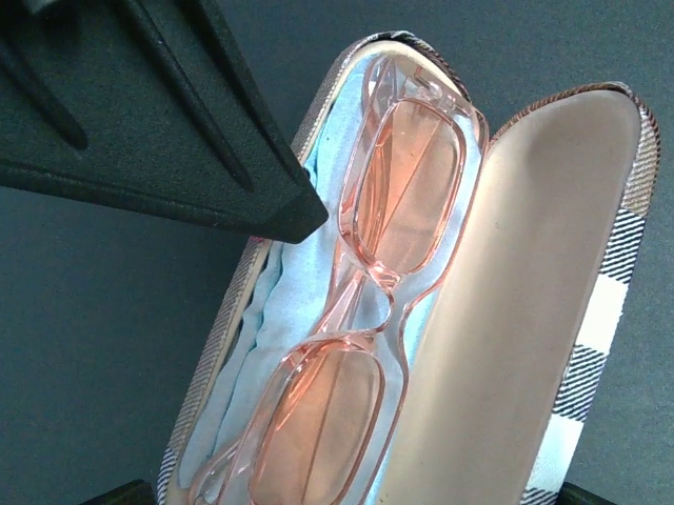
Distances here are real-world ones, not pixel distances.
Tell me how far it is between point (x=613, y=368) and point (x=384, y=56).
Approximately 11.8cm
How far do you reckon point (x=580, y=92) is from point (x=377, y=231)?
Approximately 6.6cm
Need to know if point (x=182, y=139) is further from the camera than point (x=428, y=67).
No
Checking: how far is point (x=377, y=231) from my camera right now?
Approximately 12.8cm
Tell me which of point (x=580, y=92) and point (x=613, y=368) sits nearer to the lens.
Point (x=580, y=92)
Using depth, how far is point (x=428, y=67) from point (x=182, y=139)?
Approximately 7.6cm
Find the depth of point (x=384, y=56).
Approximately 12.7cm
